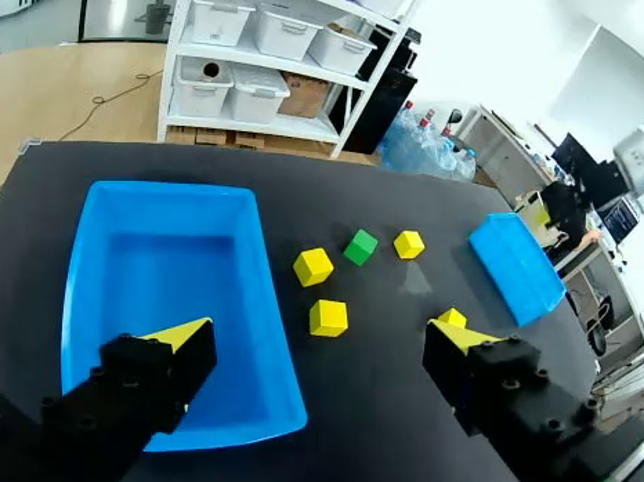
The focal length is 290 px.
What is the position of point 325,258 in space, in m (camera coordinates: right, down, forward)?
(0.004, 0.021, 0.332)

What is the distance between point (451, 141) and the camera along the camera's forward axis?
77.22 inches

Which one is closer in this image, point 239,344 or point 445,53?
point 239,344

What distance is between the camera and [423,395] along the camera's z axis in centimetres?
29.8

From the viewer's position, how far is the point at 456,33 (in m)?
1.777

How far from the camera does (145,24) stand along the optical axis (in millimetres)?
1670

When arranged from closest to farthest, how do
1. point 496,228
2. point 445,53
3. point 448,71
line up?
point 496,228 → point 445,53 → point 448,71

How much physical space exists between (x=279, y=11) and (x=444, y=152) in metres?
1.343

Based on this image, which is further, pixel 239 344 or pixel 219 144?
pixel 219 144

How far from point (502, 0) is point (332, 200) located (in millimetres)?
2756

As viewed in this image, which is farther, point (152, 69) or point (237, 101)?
point (152, 69)

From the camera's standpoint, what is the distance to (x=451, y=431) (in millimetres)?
276

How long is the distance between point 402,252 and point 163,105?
1374 mm

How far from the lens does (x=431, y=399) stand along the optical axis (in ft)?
0.977

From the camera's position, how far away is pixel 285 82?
145.5 centimetres

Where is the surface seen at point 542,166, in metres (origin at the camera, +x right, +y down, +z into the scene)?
(1.993, -0.624, 2.007)

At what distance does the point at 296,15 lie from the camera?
43.26 inches

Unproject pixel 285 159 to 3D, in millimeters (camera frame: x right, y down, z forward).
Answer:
(-60, -132, 459)

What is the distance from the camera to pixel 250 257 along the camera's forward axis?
26.8 cm

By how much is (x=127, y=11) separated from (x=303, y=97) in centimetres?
193.4

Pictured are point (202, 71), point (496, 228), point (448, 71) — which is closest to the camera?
point (496, 228)

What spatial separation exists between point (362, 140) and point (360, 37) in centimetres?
75.4

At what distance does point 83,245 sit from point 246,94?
1.369 metres
